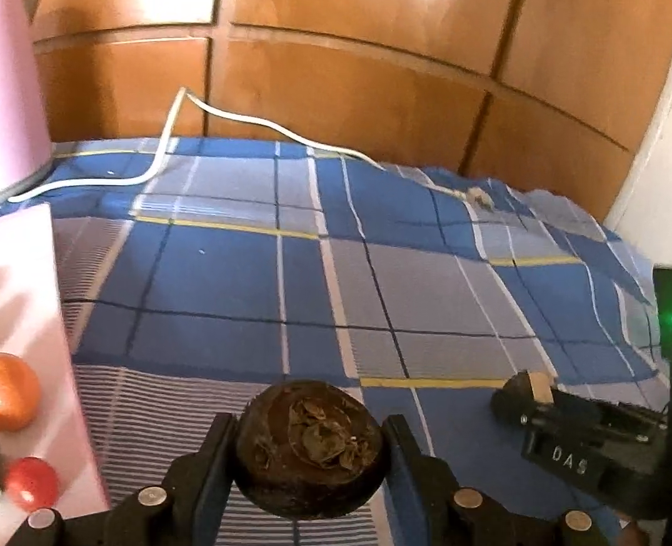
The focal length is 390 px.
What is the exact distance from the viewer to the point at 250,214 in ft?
1.111

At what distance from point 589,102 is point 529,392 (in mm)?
564

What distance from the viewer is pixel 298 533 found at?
0.137 metres

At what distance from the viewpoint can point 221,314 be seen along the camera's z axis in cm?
23.6

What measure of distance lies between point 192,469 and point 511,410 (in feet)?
0.628

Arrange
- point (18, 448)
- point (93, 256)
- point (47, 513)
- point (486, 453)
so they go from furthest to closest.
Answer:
point (93, 256), point (486, 453), point (18, 448), point (47, 513)

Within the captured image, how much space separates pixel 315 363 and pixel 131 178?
0.282 metres

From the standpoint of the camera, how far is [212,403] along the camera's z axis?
183mm

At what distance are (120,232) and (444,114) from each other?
44.9cm

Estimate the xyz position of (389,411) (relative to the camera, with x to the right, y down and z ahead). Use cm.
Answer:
(3.1, 7.7, 20.6)

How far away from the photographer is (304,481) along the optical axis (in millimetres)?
85

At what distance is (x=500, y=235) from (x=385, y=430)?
337 mm

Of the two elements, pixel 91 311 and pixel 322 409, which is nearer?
pixel 322 409

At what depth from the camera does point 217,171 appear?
1.293 feet

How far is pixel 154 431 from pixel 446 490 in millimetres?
145

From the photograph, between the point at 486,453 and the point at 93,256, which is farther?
the point at 93,256

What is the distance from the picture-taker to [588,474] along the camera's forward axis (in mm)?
112

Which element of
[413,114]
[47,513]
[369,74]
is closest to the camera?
[47,513]

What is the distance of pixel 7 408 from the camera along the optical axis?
119 millimetres

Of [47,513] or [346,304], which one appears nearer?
[47,513]

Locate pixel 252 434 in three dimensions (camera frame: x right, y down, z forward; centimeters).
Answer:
(-2.2, 4.2, 9.3)

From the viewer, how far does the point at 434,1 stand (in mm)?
402

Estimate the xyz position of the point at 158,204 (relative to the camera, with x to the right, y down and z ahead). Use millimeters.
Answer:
(-158, -66, 317)
